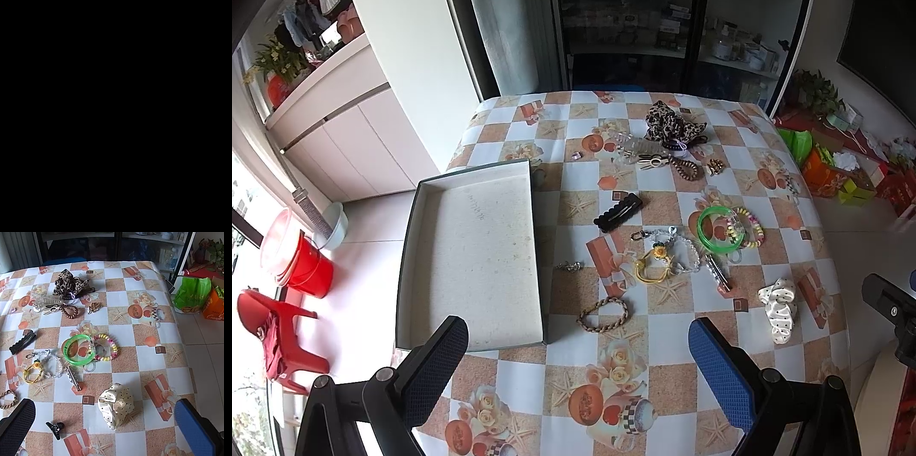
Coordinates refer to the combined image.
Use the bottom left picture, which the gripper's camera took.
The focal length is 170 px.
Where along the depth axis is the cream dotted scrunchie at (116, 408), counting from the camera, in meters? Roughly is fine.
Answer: Looks like 0.27 meters.
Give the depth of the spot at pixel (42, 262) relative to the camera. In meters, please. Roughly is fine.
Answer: 0.88 meters or so.
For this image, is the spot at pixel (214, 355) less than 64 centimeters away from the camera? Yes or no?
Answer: no
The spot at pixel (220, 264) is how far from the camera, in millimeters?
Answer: I'd say 1090 millimeters.
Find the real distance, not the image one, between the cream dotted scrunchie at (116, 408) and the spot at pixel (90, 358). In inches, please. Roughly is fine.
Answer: About 5 inches apart.
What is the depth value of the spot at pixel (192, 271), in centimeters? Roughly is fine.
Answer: The spot at pixel (192, 271) sits about 104 centimeters away.
